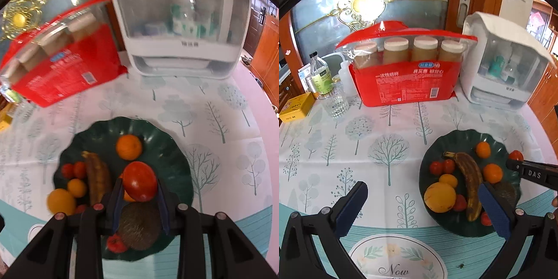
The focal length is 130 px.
> The red tomato at (516, 155) vs the dark green scalloped plate at (465, 137): is the first one farther from the camera?
No
> Straight-line distance, the tree-print tablecloth at (357, 154) to the dark green scalloped plate at (465, 137)?
Approx. 25.9cm
> So how far away from us is the tree-print tablecloth at (357, 154) in this picture?
Approx. 28.9cm
> Give me the range from the camera to the white appliance at (506, 64).
Approx. 28.9cm
